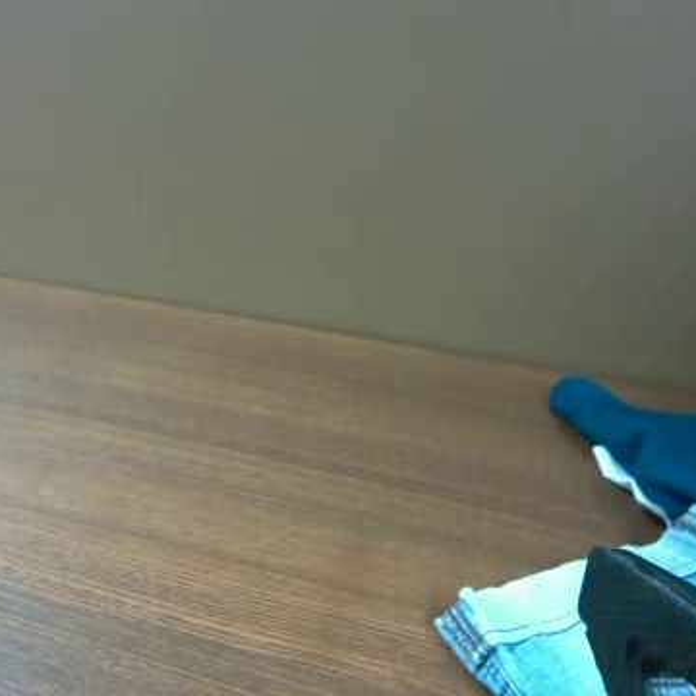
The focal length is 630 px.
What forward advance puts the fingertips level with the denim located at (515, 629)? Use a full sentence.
The axial distance from the jaws to the denim located at (515, 629) is 148 millimetres.
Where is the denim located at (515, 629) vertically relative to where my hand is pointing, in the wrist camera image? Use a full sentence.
Seen from the wrist camera, the denim located at (515, 629) sits off the gripper axis vertically, at 180 millimetres down.
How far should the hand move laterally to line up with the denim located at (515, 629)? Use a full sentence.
Compared with the fingertips, the denim located at (515, 629) sits off to the side by 106 millimetres to the right.
